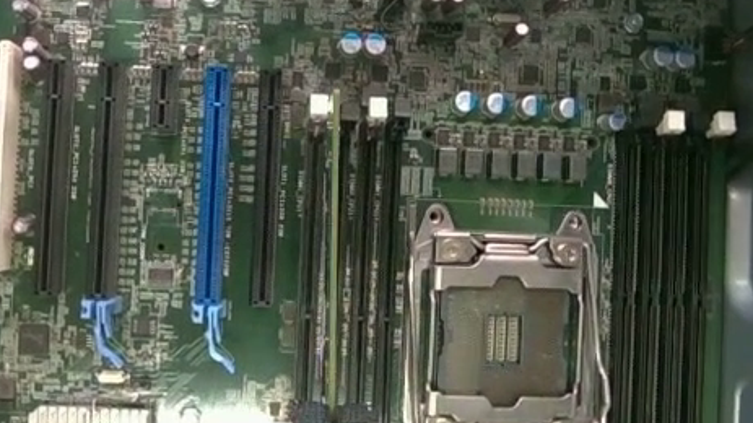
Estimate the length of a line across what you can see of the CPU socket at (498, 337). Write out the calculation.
Real size ~ 7.9 cm
Endpoints: (405, 333), (599, 342)
Size in pixels = sqrt((599 - 405)**2 + (342 - 333)**2) = 194 px
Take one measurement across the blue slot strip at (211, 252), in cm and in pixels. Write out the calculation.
Real size ~ 10.9 cm
Endpoints: (209, 67), (213, 358)
Size in pixels = sqrt((213 - 209)**2 + (358 - 67)**2) = 291 px
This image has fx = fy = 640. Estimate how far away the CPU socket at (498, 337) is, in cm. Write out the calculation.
Distance = focal length * real size / size in pixels = 640 * 7.9 / 194 = 26.1 cm
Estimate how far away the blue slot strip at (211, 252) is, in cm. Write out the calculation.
Distance = focal length * real size / size in pixels = 640 * 10.9 / 291 = 24.0 cm
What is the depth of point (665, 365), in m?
0.253
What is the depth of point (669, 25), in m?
0.263
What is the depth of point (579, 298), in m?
0.251
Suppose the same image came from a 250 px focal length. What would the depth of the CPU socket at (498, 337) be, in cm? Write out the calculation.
Distance = focal length * real size / size in pixels = 250 * 7.9 / 194 = 10.2 cm
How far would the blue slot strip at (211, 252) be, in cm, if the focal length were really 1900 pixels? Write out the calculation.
Distance = focal length * real size / size in pixels = 1900 * 10.9 / 291 = 71.2 cm
